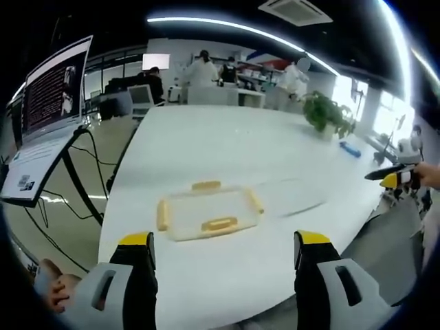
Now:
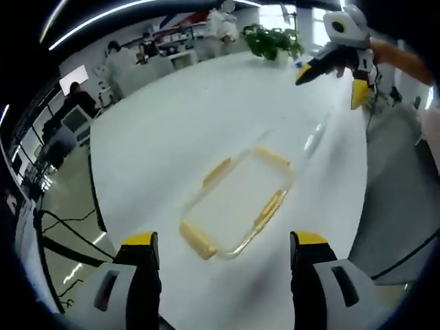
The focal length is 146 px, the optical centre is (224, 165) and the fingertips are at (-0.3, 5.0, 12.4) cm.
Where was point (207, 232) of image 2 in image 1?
[171, 216]
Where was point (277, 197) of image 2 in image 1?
[230, 222]
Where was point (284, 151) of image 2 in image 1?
[265, 201]
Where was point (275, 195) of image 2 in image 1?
[228, 219]
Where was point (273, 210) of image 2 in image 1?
[223, 231]
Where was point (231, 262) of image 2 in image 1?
[173, 243]
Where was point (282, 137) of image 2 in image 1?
[275, 192]
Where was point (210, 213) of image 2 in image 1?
[183, 207]
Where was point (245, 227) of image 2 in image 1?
[197, 229]
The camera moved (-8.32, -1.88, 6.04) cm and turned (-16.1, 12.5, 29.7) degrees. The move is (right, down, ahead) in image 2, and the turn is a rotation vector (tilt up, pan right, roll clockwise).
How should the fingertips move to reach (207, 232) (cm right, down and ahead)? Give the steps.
Match in image 1: (171, 216)
Lens distortion: small
With the camera's turn undone = (171, 216) rotated by (16.1, -12.5, -29.7) degrees = (162, 204)
Shift in x = 162 - 207 = -45 px
Pixels from centre = 162 - 224 = -62 px
Depth = (focal length × move right - pixels from centre × move ahead) / shift = (146 × (-8.32) - (-62) × 6.04) / (-45) = (-1214.72 - (-374.48)) / (-45) = -840.24 / (-45) = 18.7 cm
Right of the camera ≈ -2.4 cm
Down from the camera ≈ 9.5 cm
Offset = (right, down, depth) - fingertips = (-2.4, 9.5, 18.7) - (-0.3, 5.0, 12.4) = (-2.1, 4.5, 6.3) cm
If I closed now, would that point be between the fingertips? no
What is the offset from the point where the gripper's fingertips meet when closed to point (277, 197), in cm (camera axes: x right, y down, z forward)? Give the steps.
Match in image 1: (230, 222)
Lens distortion: small
With the camera's turn undone = (230, 222) rotated by (16.1, -12.5, -29.7) degrees = (216, 178)
Shift in x = 216 - 277 = -61 px
Pixels from centre = 216 - 224 = -8 px
Depth = (focal length × move right - pixels from centre × move ahead) / shift = (146 × (-8.32) - (-8) × 6.04) / (-61) = (-1214.72 - (-48.32)) / (-61) = -1166.4 / (-61) = 19.1 cm
Right of the camera ≈ 7.3 cm
Down from the camera ≈ 4.5 cm
Offset = (right, down, depth) - fingertips = (7.3, 4.5, 19.1) - (-0.3, 5.0, 12.4) = (7.6, -0.5, 6.7) cm
If I closed now, would that point be between the fingertips? no
